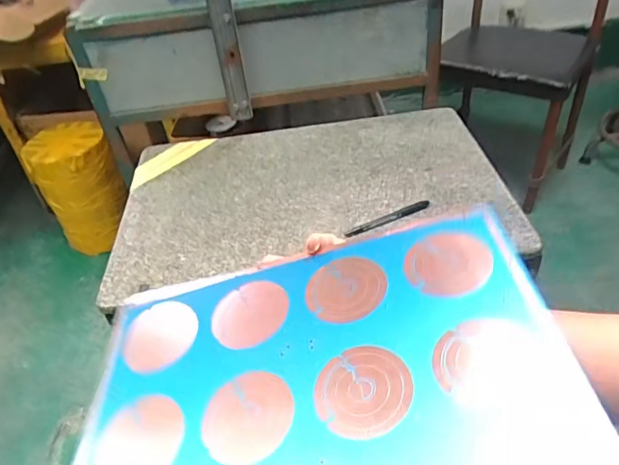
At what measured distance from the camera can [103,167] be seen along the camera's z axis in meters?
1.341

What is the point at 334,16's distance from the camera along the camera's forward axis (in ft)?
2.722

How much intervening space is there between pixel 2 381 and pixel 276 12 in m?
1.055

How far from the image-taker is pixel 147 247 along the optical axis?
741mm

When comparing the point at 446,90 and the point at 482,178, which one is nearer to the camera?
the point at 482,178

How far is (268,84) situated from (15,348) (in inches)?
36.10

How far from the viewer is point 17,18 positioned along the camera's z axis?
1259mm

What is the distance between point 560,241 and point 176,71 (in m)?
1.074

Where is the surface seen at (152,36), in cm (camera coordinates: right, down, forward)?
(-26.2, -32.6, 83.1)

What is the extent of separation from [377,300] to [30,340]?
121.4 cm

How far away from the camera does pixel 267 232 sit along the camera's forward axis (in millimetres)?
739

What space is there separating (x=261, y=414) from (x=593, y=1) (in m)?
2.672

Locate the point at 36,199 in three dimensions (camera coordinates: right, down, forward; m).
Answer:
(-0.879, -0.105, 1.604)

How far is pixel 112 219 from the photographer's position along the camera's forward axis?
146.1 cm

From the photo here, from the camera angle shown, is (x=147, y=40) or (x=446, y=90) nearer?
(x=147, y=40)

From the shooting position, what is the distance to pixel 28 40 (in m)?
1.273

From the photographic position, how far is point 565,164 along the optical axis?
1530mm

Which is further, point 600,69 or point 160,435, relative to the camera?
point 600,69

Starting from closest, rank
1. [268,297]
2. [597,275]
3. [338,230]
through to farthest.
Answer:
[268,297] < [338,230] < [597,275]

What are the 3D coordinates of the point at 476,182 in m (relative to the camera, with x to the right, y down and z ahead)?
(0.262, -0.078, 0.782)

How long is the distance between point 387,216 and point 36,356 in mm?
997

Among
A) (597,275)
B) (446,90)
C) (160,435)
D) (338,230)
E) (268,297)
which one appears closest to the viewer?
(160,435)

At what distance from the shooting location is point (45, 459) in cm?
102.4
